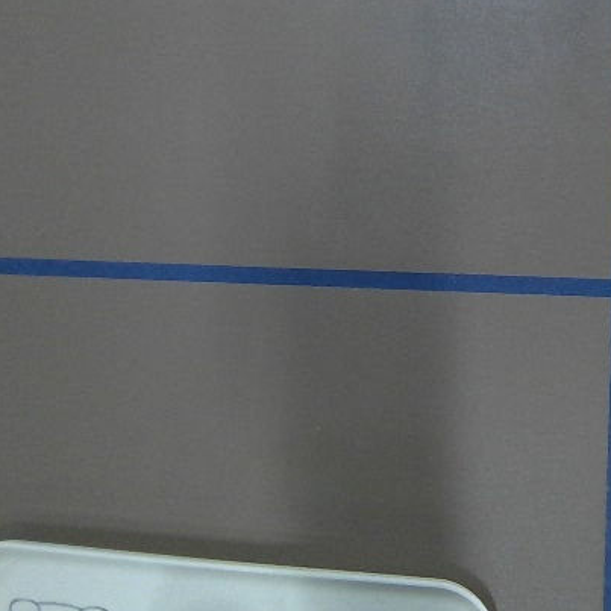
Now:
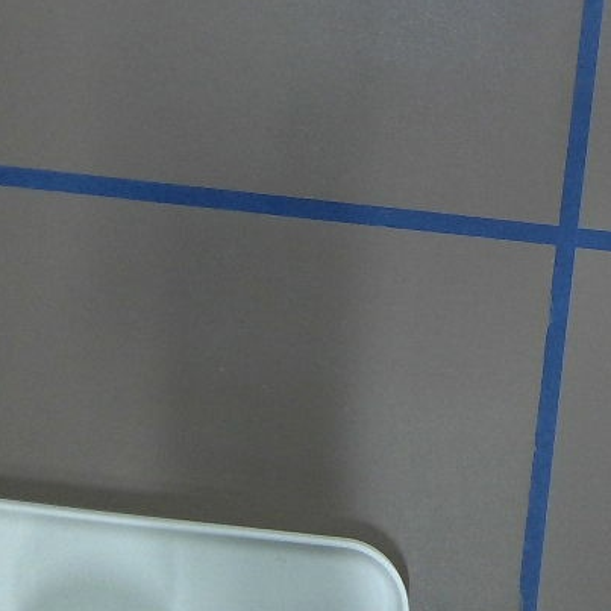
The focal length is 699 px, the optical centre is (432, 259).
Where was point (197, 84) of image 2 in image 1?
[285, 179]
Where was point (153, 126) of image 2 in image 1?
[250, 218]
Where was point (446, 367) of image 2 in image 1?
[519, 416]
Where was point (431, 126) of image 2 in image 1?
[490, 199]
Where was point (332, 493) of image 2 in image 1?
[424, 537]
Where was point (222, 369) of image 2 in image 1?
[319, 427]
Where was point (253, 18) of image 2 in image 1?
[330, 119]
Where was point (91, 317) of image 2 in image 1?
[205, 387]
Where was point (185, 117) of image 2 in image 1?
[277, 208]
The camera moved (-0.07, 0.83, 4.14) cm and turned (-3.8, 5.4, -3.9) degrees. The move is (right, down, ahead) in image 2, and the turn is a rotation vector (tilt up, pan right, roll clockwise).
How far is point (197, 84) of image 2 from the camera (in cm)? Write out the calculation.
Match in image 1: (285, 179)
Lens distortion: small
Corrected for the turn = (285, 179) rotated by (3.8, -5.4, 3.9) degrees = (220, 117)
Disparity in y = 117 − 84 = 33 px
Pixels from centre = 117 − 259 = -142 px
Depth = (focal length × move down − pixels from centre × move ahead) ÷ disparity = (699 × 0.83 − (-142) × 4.14) ÷ 33 = (580.17 − (-587.88)) ÷ 33 = 1168.05 ÷ 33 = 35.4 cm
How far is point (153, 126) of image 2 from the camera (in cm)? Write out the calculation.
Match in image 1: (250, 218)
Lens distortion: small
Corrected for the turn = (250, 218) rotated by (3.8, -5.4, 3.9) degrees = (181, 154)
Disparity in x = 181 − 153 = 28 px
Pixels from centre = 181 − 432 = -251 px
Depth = (focal length × move right − pixels from centre × move ahead) ÷ disparity = (699 × (-0.07) − (-251) × 4.14) ÷ 28 = (-48.93 − (-1039.14)) ÷ 28 = 990.21 ÷ 28 = 35.4 cm
